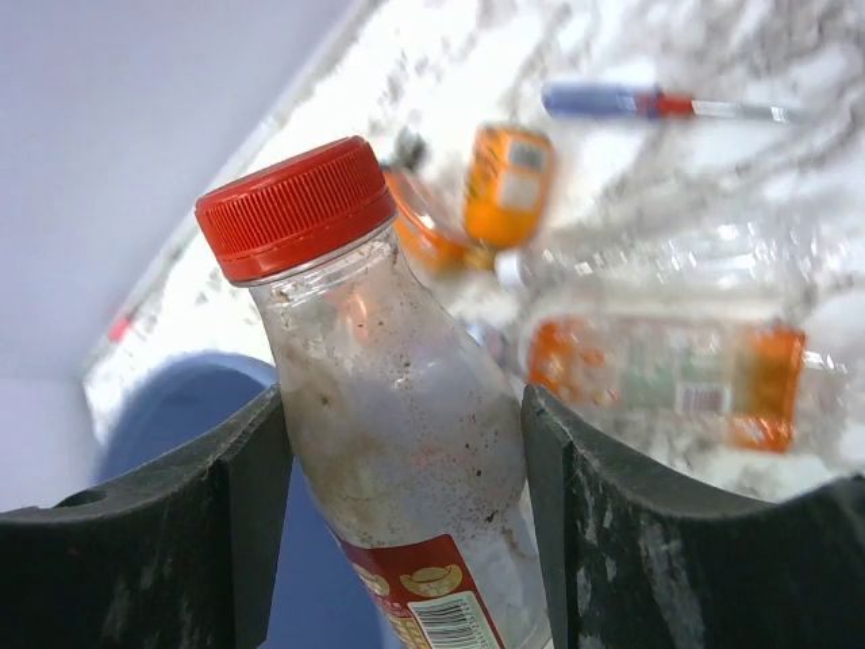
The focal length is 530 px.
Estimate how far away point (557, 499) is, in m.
0.112
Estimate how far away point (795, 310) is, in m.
0.348
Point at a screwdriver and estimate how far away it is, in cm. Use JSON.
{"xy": [565, 98], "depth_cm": 42.8}
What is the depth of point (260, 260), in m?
0.104
